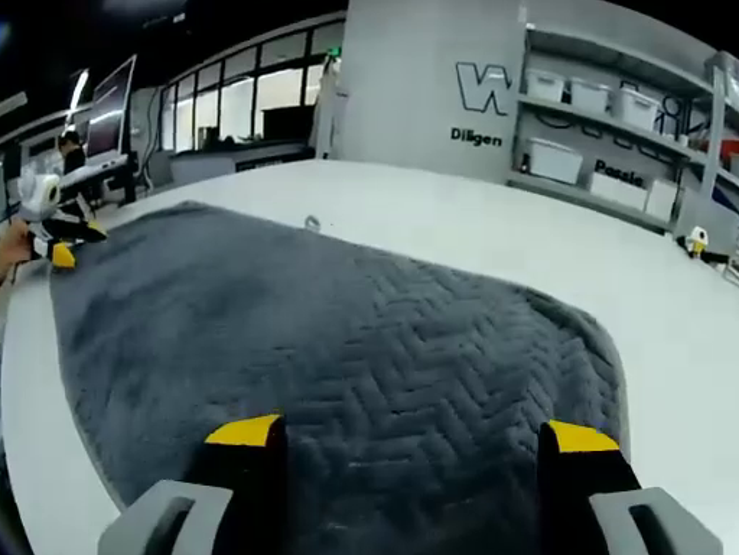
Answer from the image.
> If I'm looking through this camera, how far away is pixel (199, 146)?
About 248 cm.
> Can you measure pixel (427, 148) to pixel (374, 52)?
About 110 cm.
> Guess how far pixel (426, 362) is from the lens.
About 18 cm.
